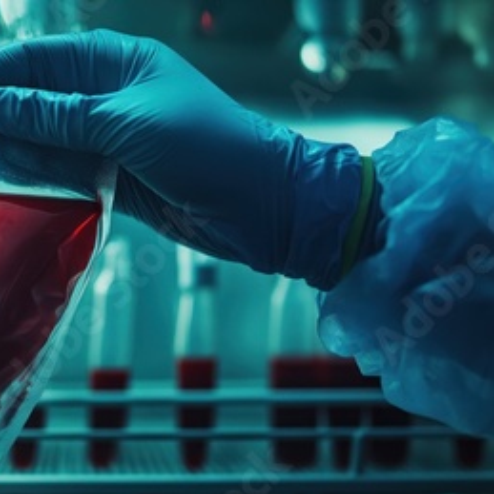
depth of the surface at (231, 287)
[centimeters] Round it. I'd estimate 77 cm.
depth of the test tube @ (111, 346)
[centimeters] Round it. I'd estimate 72 cm.
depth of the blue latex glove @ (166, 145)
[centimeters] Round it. I'd estimate 52 cm.
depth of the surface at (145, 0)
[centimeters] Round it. I'd estimate 72 cm.
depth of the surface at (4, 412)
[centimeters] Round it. I'd estimate 52 cm.
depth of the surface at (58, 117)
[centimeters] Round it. I'd estimate 51 cm.
